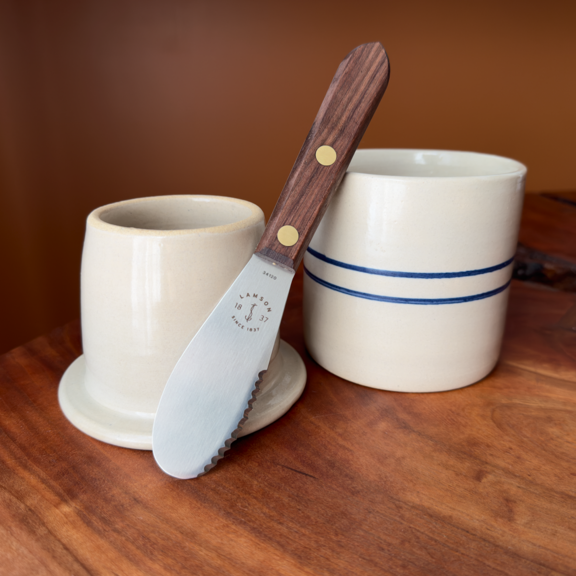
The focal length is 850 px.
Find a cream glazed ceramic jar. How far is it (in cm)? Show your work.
Location: (159, 309)
Edge pixels: (112, 442), (200, 197)
Size in pixels = √((200 - 112)² + (442 - 197)²) = 260 px
Actual size ≈ 10.6 cm
Depth = focal length · actual size / size in pixels = 850 · 10.6 / 260 = 34.7 cm
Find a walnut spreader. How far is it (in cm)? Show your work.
Location: (262, 284)
Edge pixels: (169, 474), (376, 42)
Size in pixels = √((376 - 169)² + (474 - 42)²) = 479 px
Actual size ≈ 19.2 cm
Depth = focal length · actual size / size in pixels = 850 · 19.2 / 479 = 34.1 cm
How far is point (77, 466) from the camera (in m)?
0.334
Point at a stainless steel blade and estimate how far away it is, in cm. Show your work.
Location: (223, 375)
Edge pixels: (167, 473), (274, 264)
Size in pixels = √((274 - 167)² + (473 - 264)²) = 235 px
Actual size ≈ 9.2 cm
Depth = focal length · actual size / size in pixels = 850 · 9.2 / 235 = 33.3 cm
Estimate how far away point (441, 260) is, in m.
0.364
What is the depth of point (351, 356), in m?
0.390
